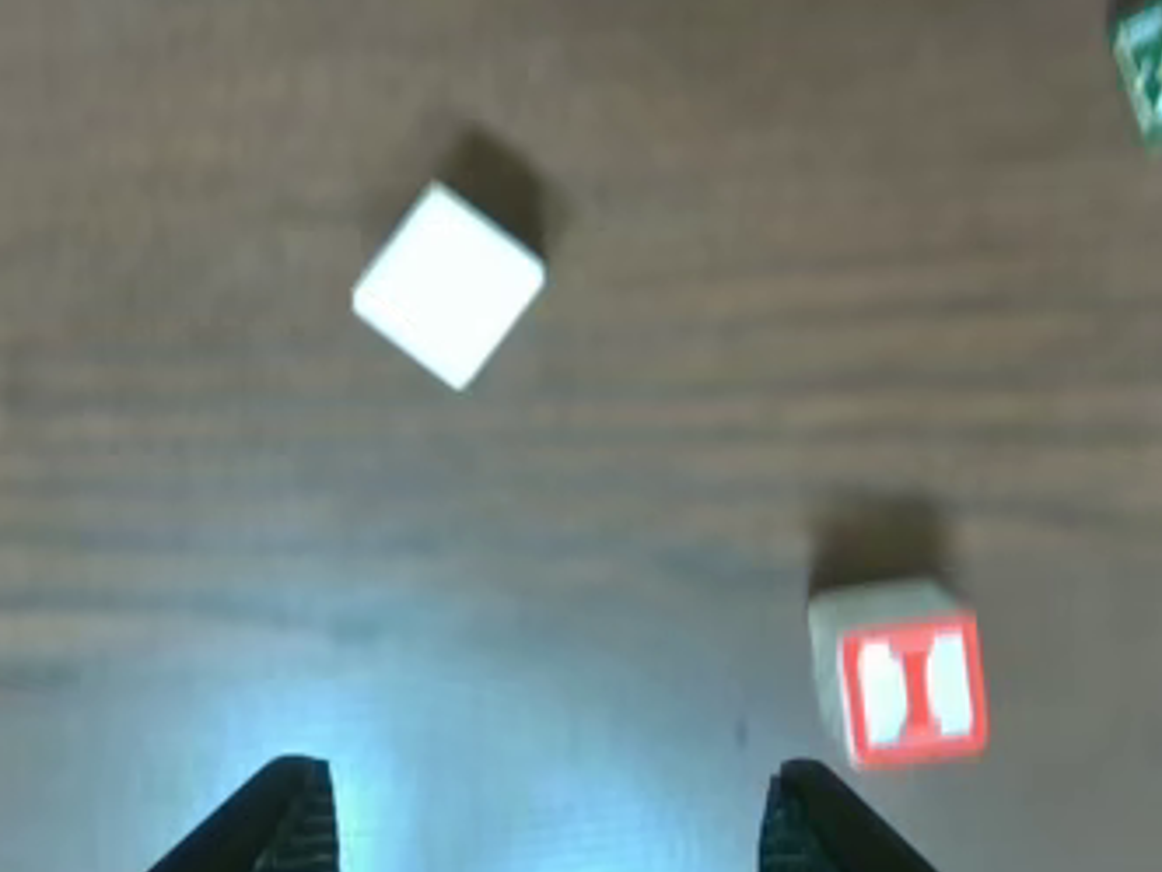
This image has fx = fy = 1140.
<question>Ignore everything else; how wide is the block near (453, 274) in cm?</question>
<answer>3.1 centimeters</answer>
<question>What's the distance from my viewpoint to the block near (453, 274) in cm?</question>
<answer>23.5 centimeters</answer>
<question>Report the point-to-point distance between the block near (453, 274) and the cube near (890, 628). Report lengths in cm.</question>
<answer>12.0 centimeters</answer>
